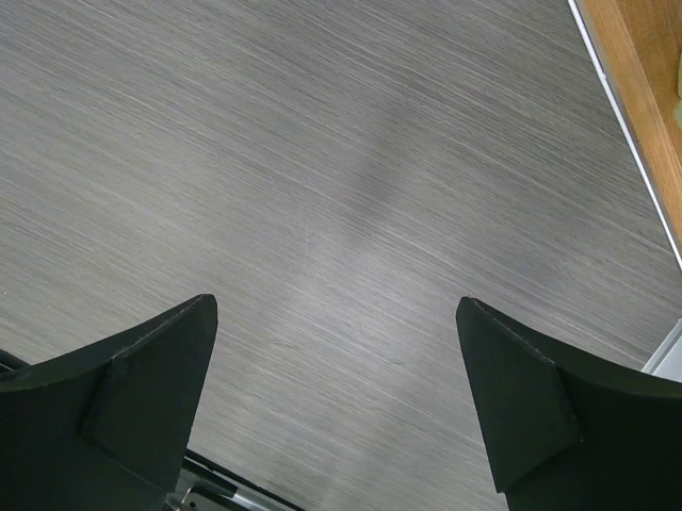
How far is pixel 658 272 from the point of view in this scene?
34.0 centimetres

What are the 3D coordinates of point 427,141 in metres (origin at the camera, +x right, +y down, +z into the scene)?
(0.069, -0.092, 0.336)

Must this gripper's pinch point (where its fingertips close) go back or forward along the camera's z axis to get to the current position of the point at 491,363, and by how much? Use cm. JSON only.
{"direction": "back", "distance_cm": 3.4}

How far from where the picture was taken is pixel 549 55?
1.039 ft

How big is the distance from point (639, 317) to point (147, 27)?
0.476 m

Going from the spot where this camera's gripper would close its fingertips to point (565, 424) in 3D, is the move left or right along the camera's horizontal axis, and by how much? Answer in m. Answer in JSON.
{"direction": "right", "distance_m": 0.044}

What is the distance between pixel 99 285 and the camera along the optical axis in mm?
387

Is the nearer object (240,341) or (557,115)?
(557,115)

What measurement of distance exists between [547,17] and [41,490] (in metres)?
0.385

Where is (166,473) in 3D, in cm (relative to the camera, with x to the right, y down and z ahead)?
(-4.6, 5.8, 10.9)

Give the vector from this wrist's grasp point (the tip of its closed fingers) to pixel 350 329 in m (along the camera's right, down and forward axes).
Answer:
(0.009, 0.049, 0.225)

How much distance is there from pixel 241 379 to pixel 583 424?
1.185ft

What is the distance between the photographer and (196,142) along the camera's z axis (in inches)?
13.88

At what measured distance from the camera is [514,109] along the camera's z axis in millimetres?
326

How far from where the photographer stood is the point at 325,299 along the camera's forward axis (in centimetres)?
37.0

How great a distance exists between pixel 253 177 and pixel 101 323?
206 millimetres

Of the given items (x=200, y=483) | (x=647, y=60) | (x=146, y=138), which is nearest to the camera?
(x=647, y=60)

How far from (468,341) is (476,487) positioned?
0.332 m

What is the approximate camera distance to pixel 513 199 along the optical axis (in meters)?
0.339

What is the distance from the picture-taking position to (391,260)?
1.175ft

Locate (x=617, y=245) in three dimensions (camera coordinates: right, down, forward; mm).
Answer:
(226, -8, 339)

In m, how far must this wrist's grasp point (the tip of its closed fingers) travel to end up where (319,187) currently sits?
0.216

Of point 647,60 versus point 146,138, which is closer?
point 647,60

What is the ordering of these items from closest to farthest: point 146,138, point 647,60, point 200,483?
point 647,60 → point 146,138 → point 200,483

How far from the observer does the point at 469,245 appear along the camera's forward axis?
350 millimetres

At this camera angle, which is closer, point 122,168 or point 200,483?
point 122,168

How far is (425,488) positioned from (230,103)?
395 millimetres
